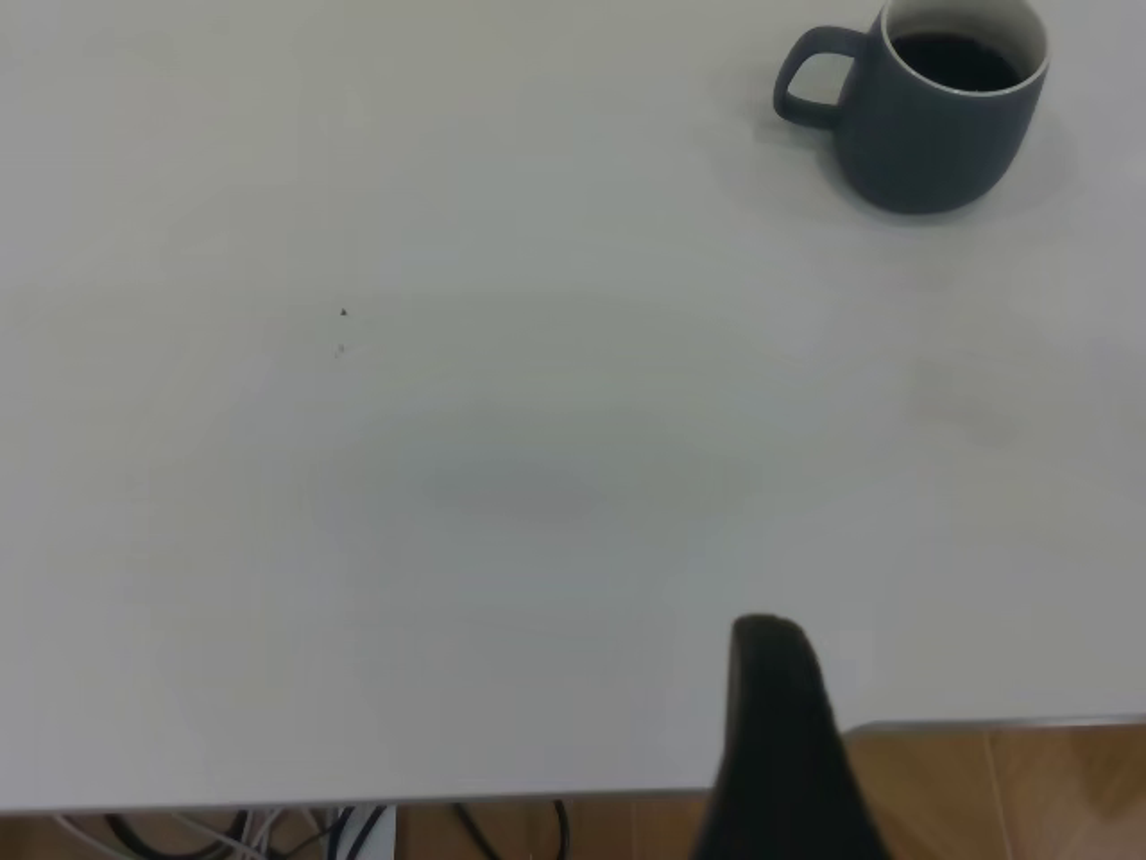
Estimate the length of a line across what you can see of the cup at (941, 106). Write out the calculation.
Real size ≈ 13.3 cm
Edges: (774, 106), (1034, 106)
Size in pixels = 1034 − 774 = 260 px
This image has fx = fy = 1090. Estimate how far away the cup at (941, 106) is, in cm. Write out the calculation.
Depth = focal length × real size / size in pixels = 1090 × 13.3 / 260 = 55.8 cm
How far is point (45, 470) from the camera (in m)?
0.515
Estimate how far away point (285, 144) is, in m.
0.593
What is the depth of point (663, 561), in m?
0.498
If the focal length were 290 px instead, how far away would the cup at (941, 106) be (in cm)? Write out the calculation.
Depth = focal length × real size / size in pixels = 290 × 13.3 / 260 = 14.8 cm
